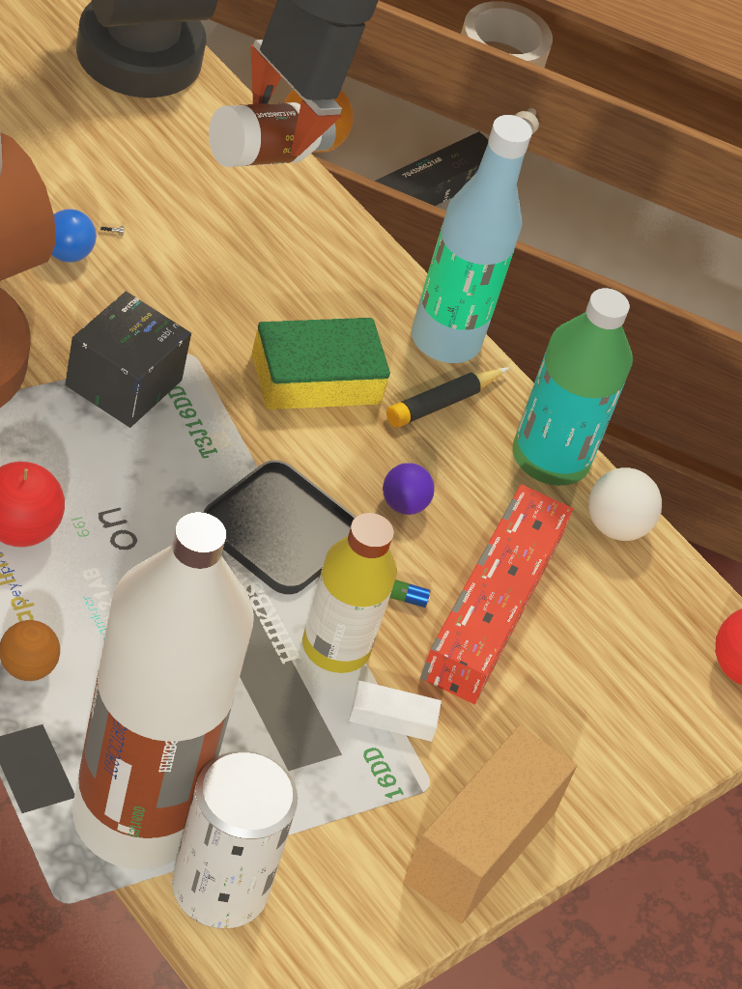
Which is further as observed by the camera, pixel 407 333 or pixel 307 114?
pixel 407 333

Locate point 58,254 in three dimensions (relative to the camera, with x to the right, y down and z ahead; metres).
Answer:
(-0.251, -0.193, 2.015)

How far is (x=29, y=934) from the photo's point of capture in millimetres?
2533

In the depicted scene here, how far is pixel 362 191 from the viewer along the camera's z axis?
264.2cm

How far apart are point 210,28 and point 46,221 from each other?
3.662 ft

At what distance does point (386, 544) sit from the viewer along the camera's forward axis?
5.693ft

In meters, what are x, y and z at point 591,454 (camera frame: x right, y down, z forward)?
(0.173, -0.031, 1.971)

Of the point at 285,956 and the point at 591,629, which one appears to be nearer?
the point at 285,956

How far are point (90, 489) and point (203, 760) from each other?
34.6 centimetres

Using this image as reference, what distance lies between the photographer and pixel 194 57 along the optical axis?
2.177m

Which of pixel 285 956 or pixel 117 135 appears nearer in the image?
pixel 285 956

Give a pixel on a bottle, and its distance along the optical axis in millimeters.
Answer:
(161, 696), 1537 millimeters

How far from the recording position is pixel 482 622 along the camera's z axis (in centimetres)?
183.3

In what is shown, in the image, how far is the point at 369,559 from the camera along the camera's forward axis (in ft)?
5.722

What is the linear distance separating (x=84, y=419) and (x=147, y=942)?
2.640 feet

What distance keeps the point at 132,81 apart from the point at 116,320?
0.322 meters

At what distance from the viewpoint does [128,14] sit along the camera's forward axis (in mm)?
2114

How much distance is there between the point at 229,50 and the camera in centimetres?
288.5
